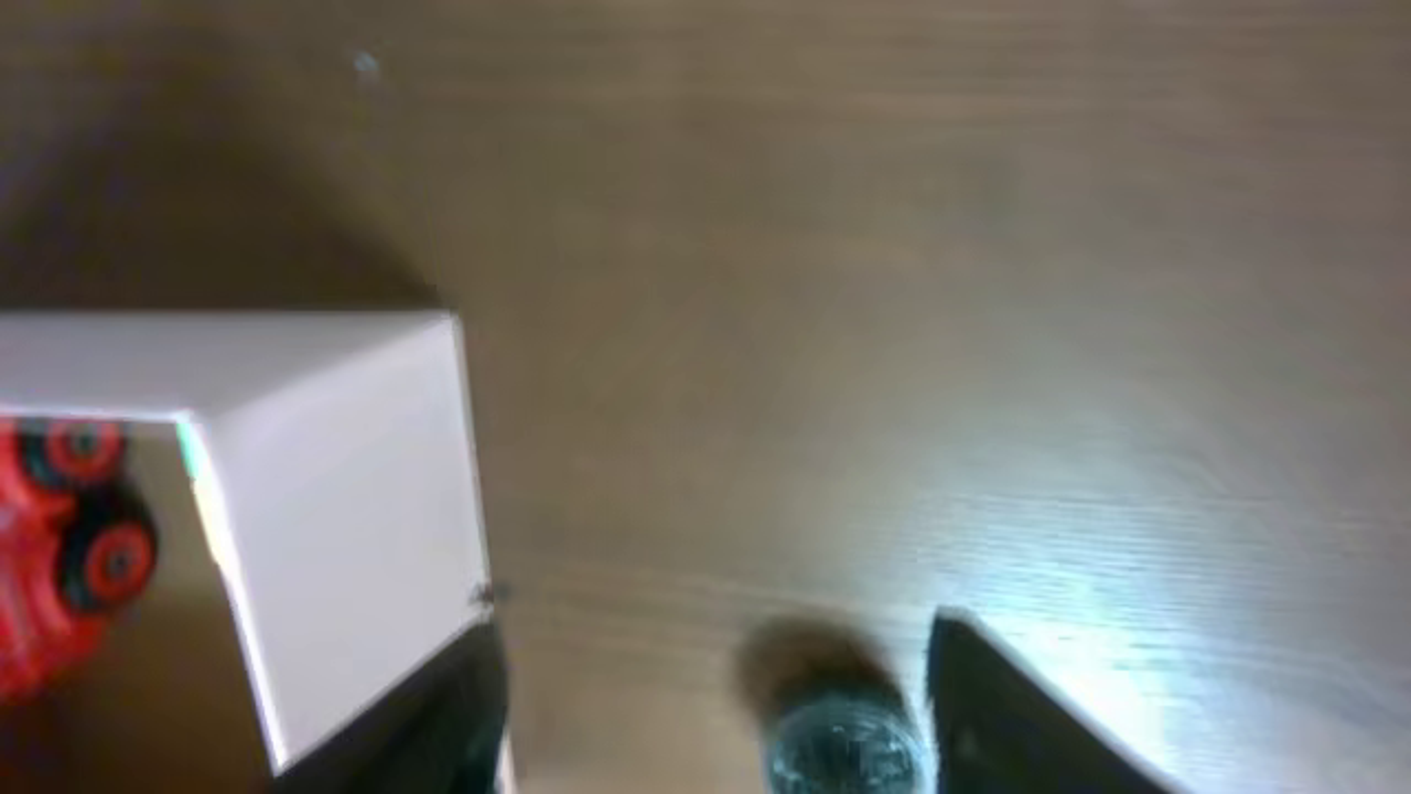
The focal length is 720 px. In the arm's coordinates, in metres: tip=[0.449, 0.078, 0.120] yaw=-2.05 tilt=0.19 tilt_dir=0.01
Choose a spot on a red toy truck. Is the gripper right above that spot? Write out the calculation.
Red toy truck: at (76, 521)
Going straight down, the gripper lands at: (738, 401)
Gap right in the picture ≈ -0.207 m
Gap up in the picture ≈ -0.040 m
Picture right, in the arm's axes = (cos(yaw), sin(yaw)) = (cos(-2.05), sin(-2.05)) = (-0.461, -0.887)
Picture up, in the arm's axes = (-sin(yaw), cos(yaw)) = (0.887, -0.461)
Move = gap right × picture right + gap up × picture up = -0.207 × (-0.461, -0.887) + (-0.040) × (0.887, -0.461) = (0.060, 0.202) m
Target = tip + move = (0.449, 0.078) + (0.060, 0.202) = (0.509, 0.280) m
Distance to move = √(0.060² + 0.202²) = 0.211 m
Lined up (within 0.02 m)? 0.211 ≥ 0.02, so no
